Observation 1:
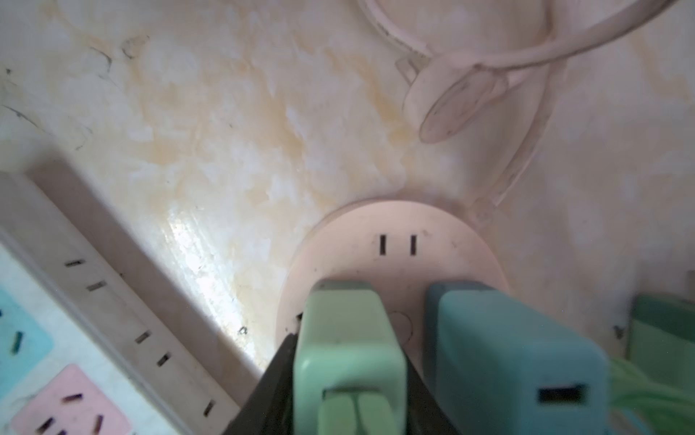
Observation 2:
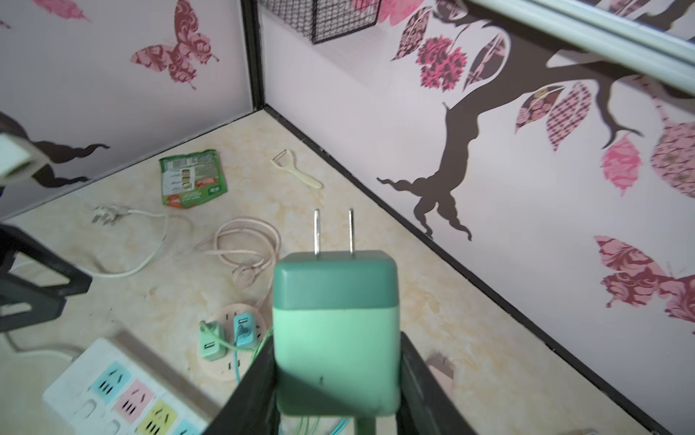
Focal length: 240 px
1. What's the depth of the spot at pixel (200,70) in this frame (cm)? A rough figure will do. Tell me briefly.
The camera is 62 cm from the spot at pixel (200,70).
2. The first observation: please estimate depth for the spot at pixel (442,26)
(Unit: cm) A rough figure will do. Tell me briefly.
Maybe 13 cm.
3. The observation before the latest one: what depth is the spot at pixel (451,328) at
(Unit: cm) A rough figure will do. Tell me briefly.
The camera is 8 cm from the spot at pixel (451,328).
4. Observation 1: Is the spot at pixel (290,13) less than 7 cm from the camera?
No.
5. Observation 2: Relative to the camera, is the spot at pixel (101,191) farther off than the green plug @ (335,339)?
Yes.
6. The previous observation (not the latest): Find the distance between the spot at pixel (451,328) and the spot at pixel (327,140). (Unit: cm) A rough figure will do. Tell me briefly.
Close to 9 cm.
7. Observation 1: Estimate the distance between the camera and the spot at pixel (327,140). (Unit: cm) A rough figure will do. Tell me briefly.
13 cm from the camera.
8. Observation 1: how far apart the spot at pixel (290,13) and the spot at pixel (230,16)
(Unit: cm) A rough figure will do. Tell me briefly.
~3 cm
